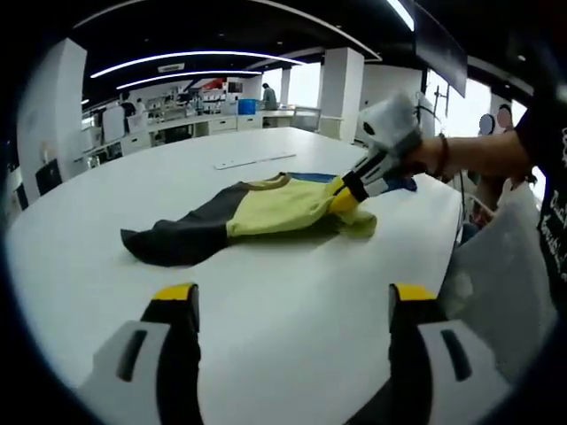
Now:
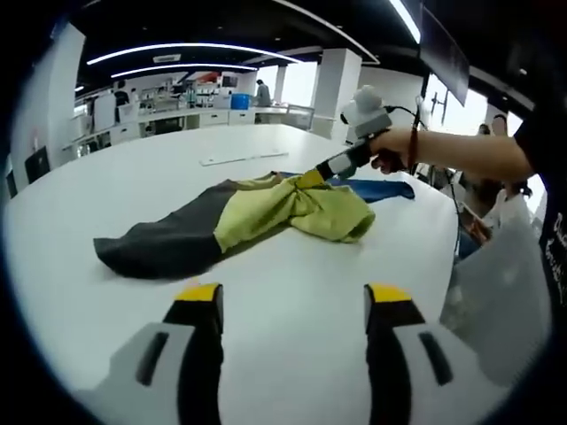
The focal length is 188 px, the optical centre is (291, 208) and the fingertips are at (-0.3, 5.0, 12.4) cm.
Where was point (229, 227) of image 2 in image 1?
[243, 223]
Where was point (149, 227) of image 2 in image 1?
[171, 224]
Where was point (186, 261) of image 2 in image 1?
[204, 253]
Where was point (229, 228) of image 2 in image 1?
[243, 225]
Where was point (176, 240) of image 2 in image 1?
[195, 234]
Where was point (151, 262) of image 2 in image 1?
[173, 252]
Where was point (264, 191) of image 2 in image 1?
[274, 191]
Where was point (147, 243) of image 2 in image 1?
[168, 235]
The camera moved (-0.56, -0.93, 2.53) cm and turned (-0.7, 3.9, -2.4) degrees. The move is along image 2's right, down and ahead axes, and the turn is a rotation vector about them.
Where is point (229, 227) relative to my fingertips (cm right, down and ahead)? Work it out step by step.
Same point in image 1: (243, 223)
Lens distortion: small
Corrected for the turn = (243, 223) rotated by (0.7, -3.9, 2.4) degrees = (229, 219)
Shift in y = 219 - 227 = -8 px, too small to triangulate
Depth by eye ≈ 22.5 cm
Right of the camera ≈ -7.8 cm
Down from the camera ≈ 2.3 cm
From the fingertips = (right, down, depth) - fingertips = (-7.8, 2.3, 22.5) - (-0.3, 5.0, 12.4) = (-7.5, -2.7, 10.1) cm
Between the fingers? no
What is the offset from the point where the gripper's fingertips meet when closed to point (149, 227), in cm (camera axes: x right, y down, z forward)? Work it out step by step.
Same point in image 1: (171, 224)
Lens distortion: noticeable, but triangulation still works here
Corrected for the turn = (171, 224) rotated by (0.7, -3.9, 2.4) degrees = (152, 217)
Shift in y = 217 - 227 = -10 px
Pixels from centre = 217 - 208 = 9 px
Depth = (focal length × move down - pixels from centre × move ahead) / shift = (188 × (-0.93) - 9 × 2.53) / (-10) = (-174.84 - 22.77) / (-10) = -197.61 / (-10) = 19.8 cm
Right of the camera ≈ -19.2 cm
Down from the camera ≈ 2.6 cm
From the fingertips = (right, down, depth) - fingertips = (-19.2, 2.6, 19.8) - (-0.3, 5.0, 12.4) = (-18.9, -2.4, 7.4) cm
Between the fingers? no
